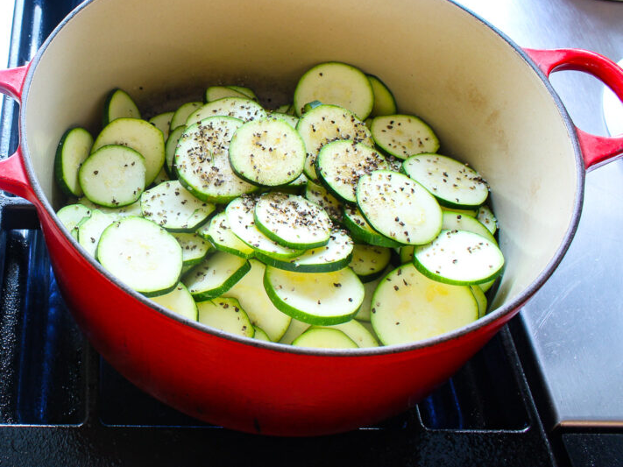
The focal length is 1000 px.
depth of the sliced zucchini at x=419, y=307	568 millimetres
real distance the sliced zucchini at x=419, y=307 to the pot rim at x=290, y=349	152 millimetres
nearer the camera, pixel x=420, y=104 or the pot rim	the pot rim
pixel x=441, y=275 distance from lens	560 millimetres
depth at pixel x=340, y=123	650 millimetres
